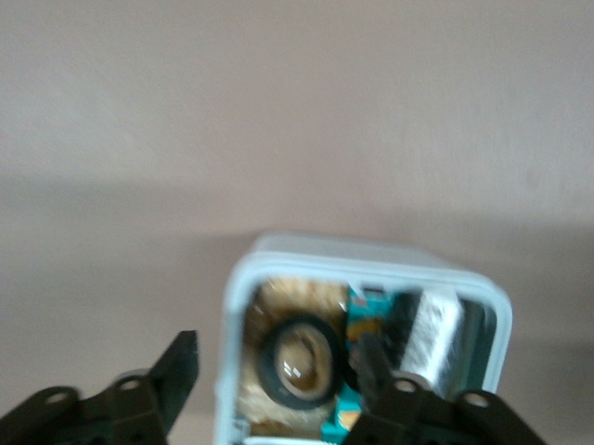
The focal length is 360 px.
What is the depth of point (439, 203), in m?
0.296
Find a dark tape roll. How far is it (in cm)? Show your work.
Pixel: (300, 359)
Opposite edges: (294, 409), (305, 315)
Span in pixels = √((305 - 294)² + (409 - 315)²) = 95 px
Real span ≈ 5.1 cm
Depth = focal length × real span / span in pixels = 360 × 5.1 / 95 = 19.3 cm
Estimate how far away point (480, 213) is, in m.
0.296
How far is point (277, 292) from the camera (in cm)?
19.2
